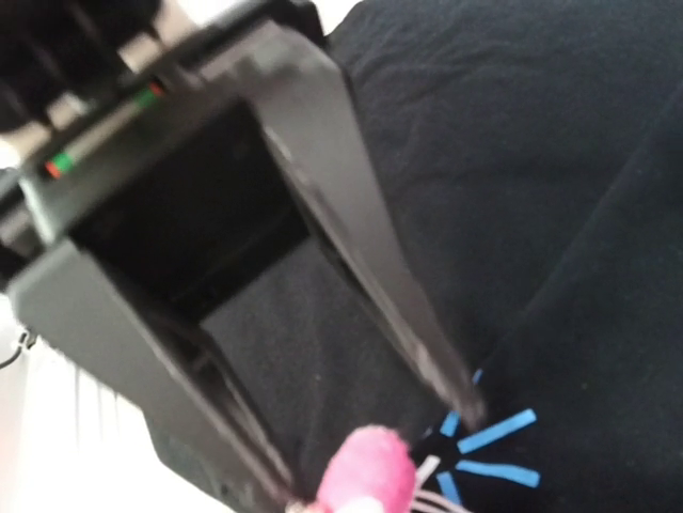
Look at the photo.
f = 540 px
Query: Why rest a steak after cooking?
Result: Resting helps the meat keep more of its juices when it is cut.
Query: Is the point at [608, 114] more than 0.3 meters from where the picture was taken? Reply YES or NO.
Result: NO.
Query: The point at [124, 324] is how far from the camera?
Result: 0.094 meters.
Query: What's the z-distance of the point seen at [368, 476] from the camera?
Result: 0.083 meters.
Query: What's the extra depth of the point at [332, 399] beyond the point at [247, 224]?
Result: 0.084 meters.
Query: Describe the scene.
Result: A dark gripper with two long jaws reaches over a large piece of black fabric. Near the jaw tips are a fuzzy pink object and some blue strips, and a bright white area shows at the left.
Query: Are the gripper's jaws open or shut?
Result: Open
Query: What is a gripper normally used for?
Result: It is used for grasping and moving objects.
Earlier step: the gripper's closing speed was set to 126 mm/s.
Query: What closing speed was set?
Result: The closing speed was set to 126 mm/s.
